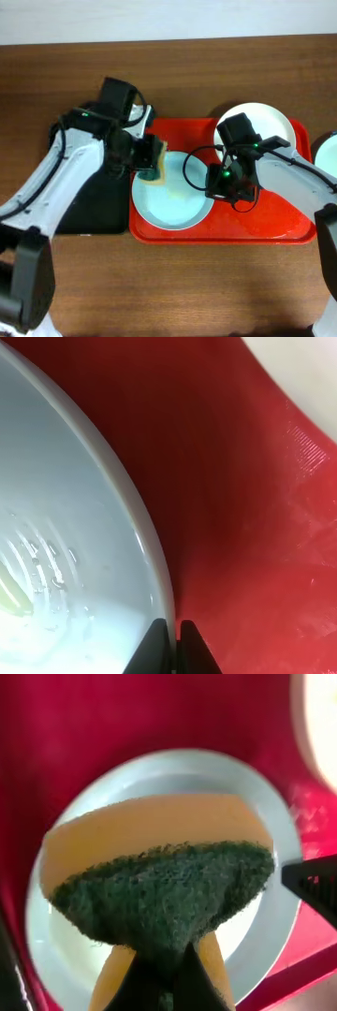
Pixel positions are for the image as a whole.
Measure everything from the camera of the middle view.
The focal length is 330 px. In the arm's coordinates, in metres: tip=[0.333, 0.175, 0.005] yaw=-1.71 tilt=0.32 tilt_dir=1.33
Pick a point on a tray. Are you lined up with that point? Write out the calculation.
Tray: pixel (257, 518)
Spot straight below the gripper: (184, 610)
Offset right in the picture ≈ 0.019 m
Offset up in the picture ≈ 0.035 m
Picture right, in the arm's axes = (cos(yaw), sin(yaw)) = (cos(-1.71), sin(-1.71)) = (-0.139, -0.990)
Picture up, in the arm's axes = (-sin(yaw), cos(yaw)) = (0.990, -0.139)
Move = offset right · picture right + offset up · picture up = 0.019 · (-0.139, -0.990) + 0.035 · (0.990, -0.139) = (0.032, -0.024) m
Target = tip + move = (0.333, 0.175) + (0.032, -0.024) = (0.365, 0.151) m
Length of the move = √(0.032² + (-0.024)²) = 0.040 m
Lined up (within 0.02 m)? 0.040 ≥ 0.02, so no
